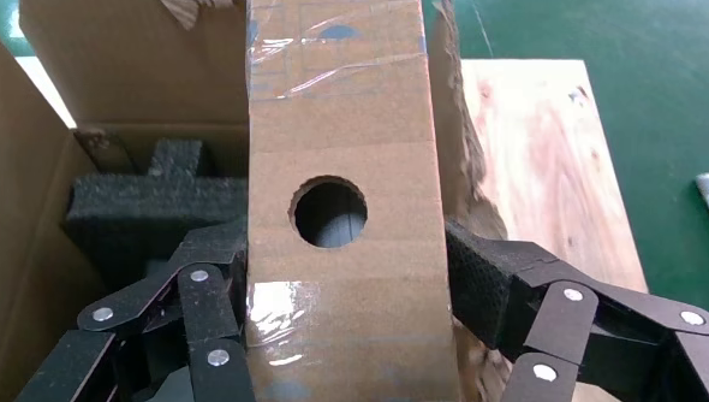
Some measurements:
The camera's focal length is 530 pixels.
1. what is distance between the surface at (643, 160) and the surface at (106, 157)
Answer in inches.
Roughly 61.6 in
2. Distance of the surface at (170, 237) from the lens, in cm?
Roughly 44.0 cm
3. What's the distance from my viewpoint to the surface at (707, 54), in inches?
Roughly 71.0 in
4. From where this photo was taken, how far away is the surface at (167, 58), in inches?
Roughly 15.9 in
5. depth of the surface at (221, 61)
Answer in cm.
Roughly 41.2 cm
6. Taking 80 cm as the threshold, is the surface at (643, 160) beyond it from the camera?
Yes
